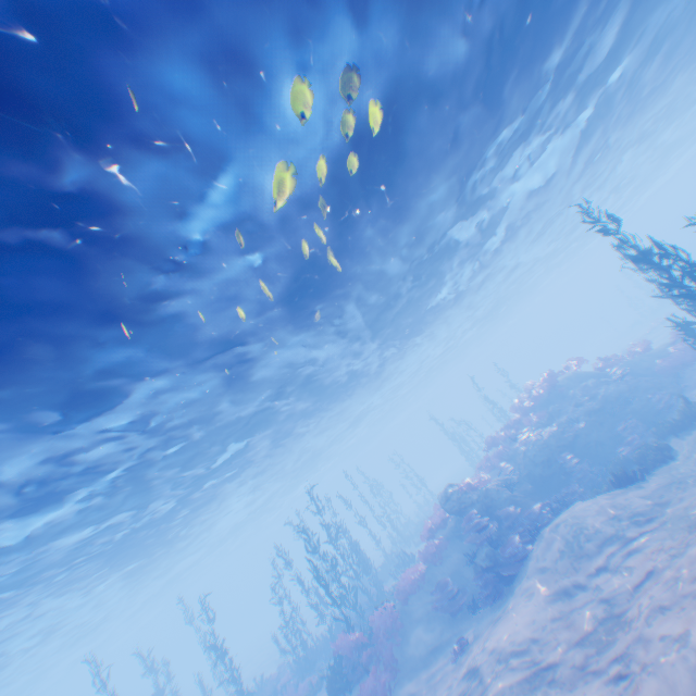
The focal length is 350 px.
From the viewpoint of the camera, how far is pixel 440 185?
42.5 feet

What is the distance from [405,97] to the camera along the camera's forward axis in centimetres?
868

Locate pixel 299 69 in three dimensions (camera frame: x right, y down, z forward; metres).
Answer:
(-0.91, -5.26, 6.57)

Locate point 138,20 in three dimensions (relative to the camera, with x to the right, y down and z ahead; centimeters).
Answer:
(-285, -447, 474)

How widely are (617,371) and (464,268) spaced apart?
10.3m

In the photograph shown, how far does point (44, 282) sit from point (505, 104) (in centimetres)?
1390

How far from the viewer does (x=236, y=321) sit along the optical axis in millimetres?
11406

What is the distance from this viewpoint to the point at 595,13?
10.9m

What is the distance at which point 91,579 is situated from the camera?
2334 cm

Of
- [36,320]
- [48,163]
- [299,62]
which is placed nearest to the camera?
[48,163]

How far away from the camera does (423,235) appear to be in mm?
15211

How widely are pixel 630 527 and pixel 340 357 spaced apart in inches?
569

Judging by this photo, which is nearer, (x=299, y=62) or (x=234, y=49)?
(x=234, y=49)

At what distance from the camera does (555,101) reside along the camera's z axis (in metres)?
13.5

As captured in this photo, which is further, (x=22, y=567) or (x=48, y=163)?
(x=22, y=567)

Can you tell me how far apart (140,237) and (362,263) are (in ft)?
27.1

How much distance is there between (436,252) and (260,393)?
1130 cm

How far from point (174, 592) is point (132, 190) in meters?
74.5

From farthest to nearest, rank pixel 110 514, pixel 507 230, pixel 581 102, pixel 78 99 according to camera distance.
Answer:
pixel 507 230 → pixel 110 514 → pixel 581 102 → pixel 78 99

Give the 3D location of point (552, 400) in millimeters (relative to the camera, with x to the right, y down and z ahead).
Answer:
(12959, 3334, 22000)

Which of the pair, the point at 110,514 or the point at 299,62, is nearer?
the point at 299,62

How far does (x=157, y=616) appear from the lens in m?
73.5

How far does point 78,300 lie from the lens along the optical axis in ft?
24.1
